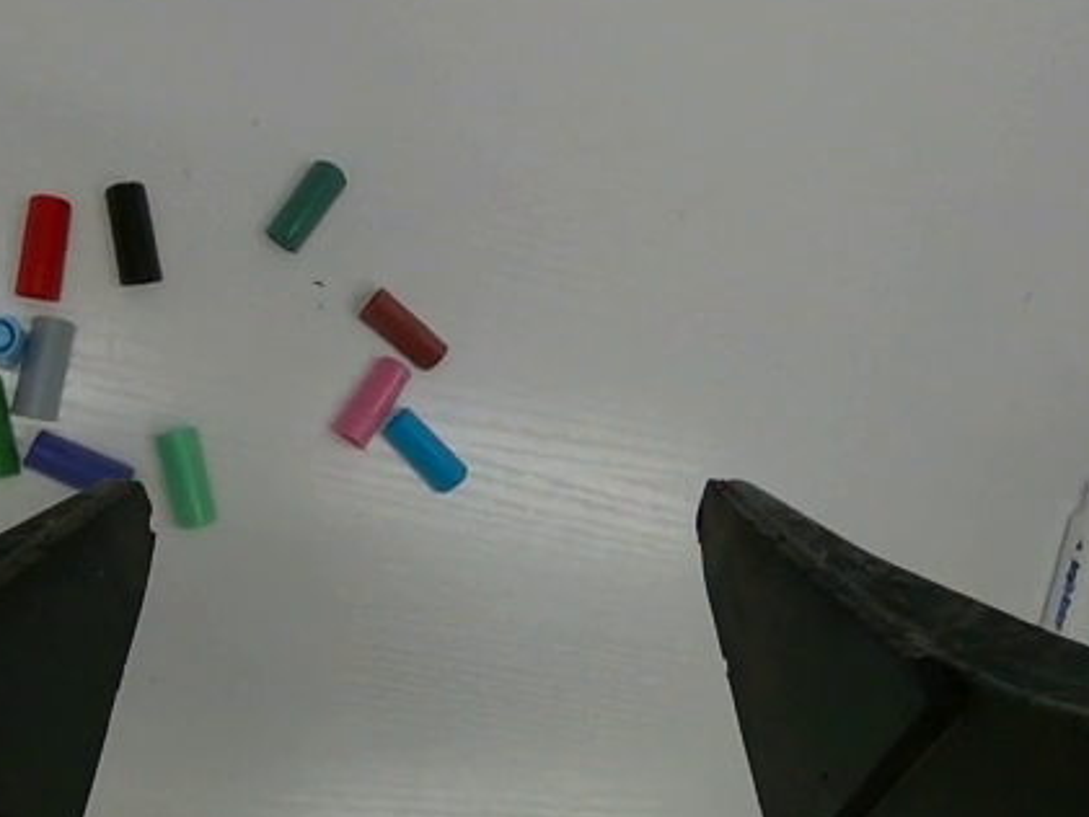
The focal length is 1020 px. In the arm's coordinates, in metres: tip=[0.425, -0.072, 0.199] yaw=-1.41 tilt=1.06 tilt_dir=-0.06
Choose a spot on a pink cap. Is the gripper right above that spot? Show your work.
Pink cap: at (371, 402)
Spot straight below the gripper: (235, 511)
Offset right in the image: about 0.042 m
Offset up in the image: about 0.035 m
Image right, in the arm's axes = (cos(yaw), sin(yaw)) = (cos(-1.41), sin(-1.41)) = (0.160, -0.987)
Image up, in the arm's axes = (-sin(yaw), cos(yaw)) = (0.987, 0.160)
Move = offset right * image right + offset up * image up = 0.042 * (0.160, -0.987) + 0.035 * (0.987, 0.160) = (0.041, -0.036) m
New position = tip + move = (0.425, -0.072) + (0.041, -0.036) = (0.466, -0.108) m
Length of the move = sqrt(0.041^2 + (-0.036)^2) = 0.055 m
Lined up (within 0.02 m)? 0.055 >= 0.02, so no
